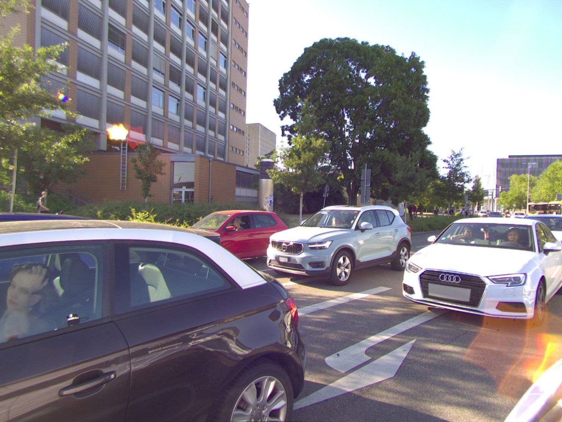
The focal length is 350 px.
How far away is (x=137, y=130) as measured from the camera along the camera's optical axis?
37.6m

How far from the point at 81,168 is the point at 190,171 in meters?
8.79

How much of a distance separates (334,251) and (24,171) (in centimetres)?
2646

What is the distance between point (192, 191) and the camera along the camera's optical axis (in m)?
31.2

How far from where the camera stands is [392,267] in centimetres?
934

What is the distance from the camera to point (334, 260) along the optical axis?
6.91 metres

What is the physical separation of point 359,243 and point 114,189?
85.2ft

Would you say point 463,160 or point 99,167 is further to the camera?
point 463,160

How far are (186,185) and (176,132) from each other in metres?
17.3

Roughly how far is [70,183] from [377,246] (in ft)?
95.8

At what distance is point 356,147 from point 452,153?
9.02 metres

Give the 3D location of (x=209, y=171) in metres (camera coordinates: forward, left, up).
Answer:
(28.37, 5.89, 3.11)

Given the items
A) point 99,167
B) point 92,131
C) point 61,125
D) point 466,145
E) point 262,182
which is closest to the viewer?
point 262,182

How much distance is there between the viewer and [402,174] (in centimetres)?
2346

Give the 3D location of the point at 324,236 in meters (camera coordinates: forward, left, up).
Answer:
(7.00, -0.85, -0.48)

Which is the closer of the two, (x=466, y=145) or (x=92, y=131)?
(x=92, y=131)

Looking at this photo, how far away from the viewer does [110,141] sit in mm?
35569

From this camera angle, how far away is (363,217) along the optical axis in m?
8.47

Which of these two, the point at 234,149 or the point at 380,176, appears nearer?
the point at 380,176

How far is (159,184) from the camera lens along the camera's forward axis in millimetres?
27553

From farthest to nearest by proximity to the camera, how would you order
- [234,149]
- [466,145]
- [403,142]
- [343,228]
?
[234,149] > [403,142] > [466,145] > [343,228]

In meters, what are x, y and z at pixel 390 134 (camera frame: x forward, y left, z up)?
(32.72, -10.17, 6.85)

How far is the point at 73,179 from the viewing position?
80.6 feet
